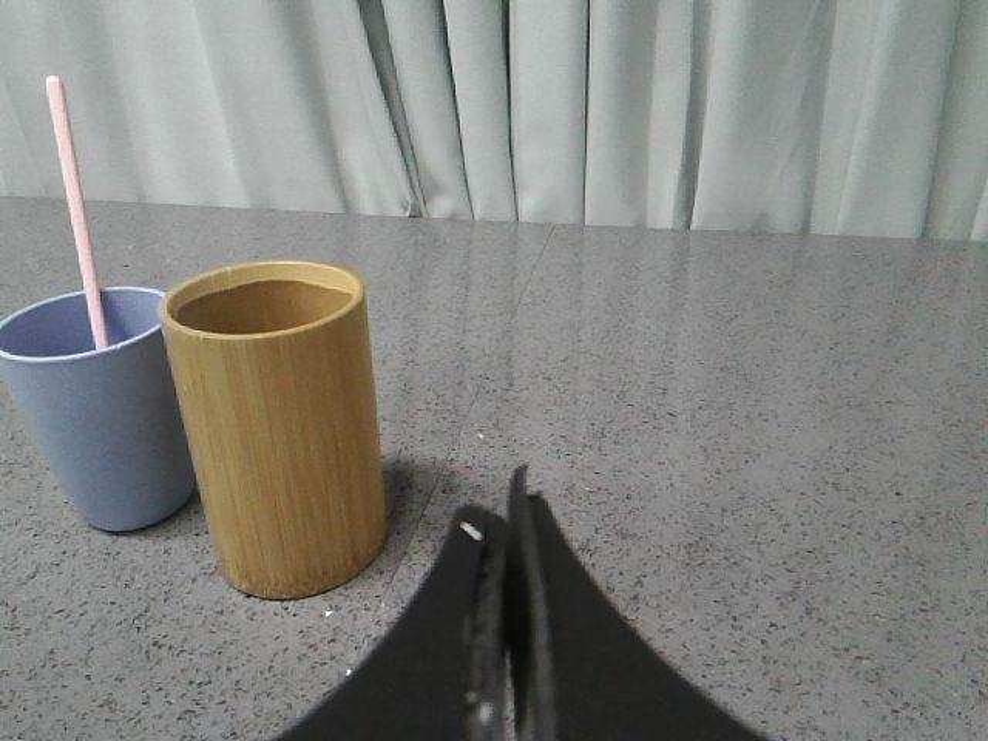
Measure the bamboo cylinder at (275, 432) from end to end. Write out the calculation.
Actual size ≈ 14.9 cm
Endpoints: (259, 262), (291, 595)
Size in pixels = √((291 - 259)² + (595 - 262)²) = 335 px
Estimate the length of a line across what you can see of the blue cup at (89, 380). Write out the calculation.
Actual size ≈ 11.9 cm
Endpoints: (75, 294), (116, 530)
Size in pixels = √((116 - 75)² + (530 - 294)²) = 240 px
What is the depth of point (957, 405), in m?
0.465
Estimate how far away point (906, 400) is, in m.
0.471
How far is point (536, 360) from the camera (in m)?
0.529
